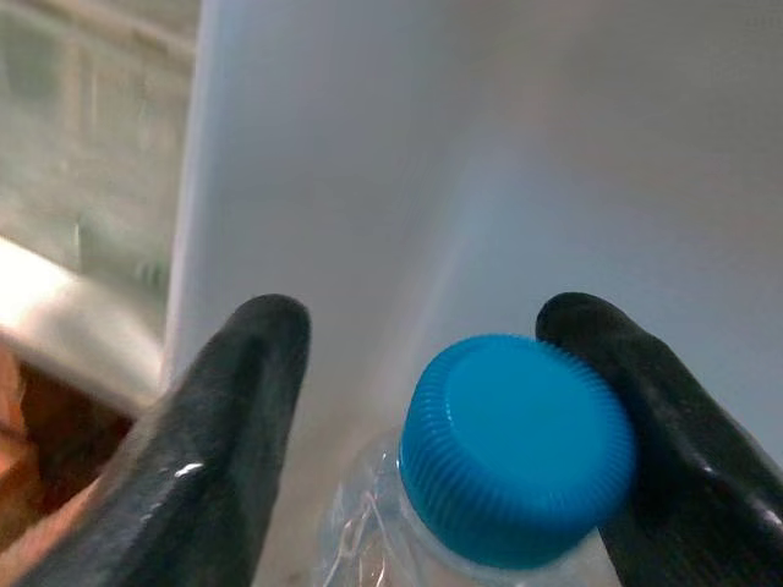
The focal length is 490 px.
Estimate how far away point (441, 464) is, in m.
0.063
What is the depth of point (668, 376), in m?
0.069
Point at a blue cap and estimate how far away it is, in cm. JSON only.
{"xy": [518, 449], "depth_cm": 6.3}
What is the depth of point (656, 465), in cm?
6.3
